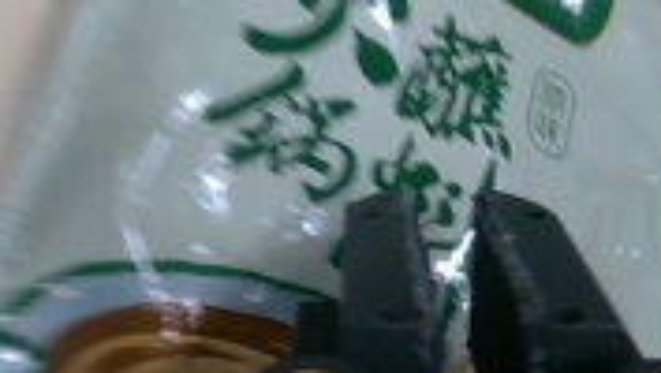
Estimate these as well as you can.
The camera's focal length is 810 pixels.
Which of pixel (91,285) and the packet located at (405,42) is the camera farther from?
the packet located at (405,42)
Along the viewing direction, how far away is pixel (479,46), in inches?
5.6 in
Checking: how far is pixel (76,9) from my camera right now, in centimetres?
13.7 cm
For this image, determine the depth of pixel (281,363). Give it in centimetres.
7.3 cm
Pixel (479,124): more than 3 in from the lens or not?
yes
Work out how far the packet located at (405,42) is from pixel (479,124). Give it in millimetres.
19 mm
